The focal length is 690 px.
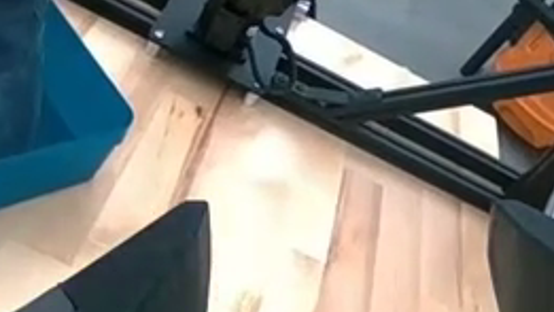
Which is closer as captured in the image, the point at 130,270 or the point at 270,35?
the point at 130,270

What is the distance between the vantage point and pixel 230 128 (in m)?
0.651

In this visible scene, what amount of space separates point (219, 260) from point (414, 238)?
21.4 cm

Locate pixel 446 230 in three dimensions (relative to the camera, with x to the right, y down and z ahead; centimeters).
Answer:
(17.2, 7.5, 69.8)

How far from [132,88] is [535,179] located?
0.422 meters

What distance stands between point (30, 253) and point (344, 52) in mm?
470

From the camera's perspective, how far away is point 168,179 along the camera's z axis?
22.72 inches

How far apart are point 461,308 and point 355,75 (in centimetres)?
29.7

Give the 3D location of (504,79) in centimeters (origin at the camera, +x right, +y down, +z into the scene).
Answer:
(21.4, -7.2, 63.9)

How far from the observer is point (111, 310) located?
71 millimetres

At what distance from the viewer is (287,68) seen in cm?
71.8

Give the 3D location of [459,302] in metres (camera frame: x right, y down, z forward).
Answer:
(0.168, 0.134, 0.636)

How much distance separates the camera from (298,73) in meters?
0.728

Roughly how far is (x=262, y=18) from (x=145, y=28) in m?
0.116

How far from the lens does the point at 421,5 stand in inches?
122.53

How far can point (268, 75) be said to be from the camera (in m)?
0.690

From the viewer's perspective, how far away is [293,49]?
77.6cm

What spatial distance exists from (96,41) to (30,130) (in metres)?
0.159

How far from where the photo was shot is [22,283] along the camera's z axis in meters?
0.463
